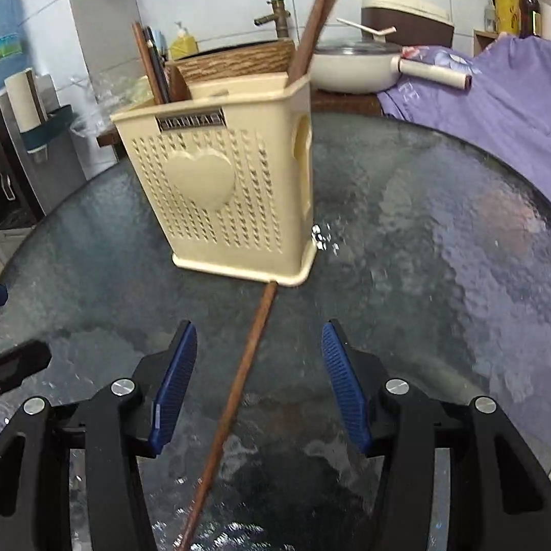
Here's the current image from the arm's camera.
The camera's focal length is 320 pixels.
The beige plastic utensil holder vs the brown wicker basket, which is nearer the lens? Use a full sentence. Between the beige plastic utensil holder and the brown wicker basket, the one that comes first in depth is the beige plastic utensil holder.
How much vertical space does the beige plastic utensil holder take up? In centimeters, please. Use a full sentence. In this pose, the height of the beige plastic utensil holder is 15.7 cm.
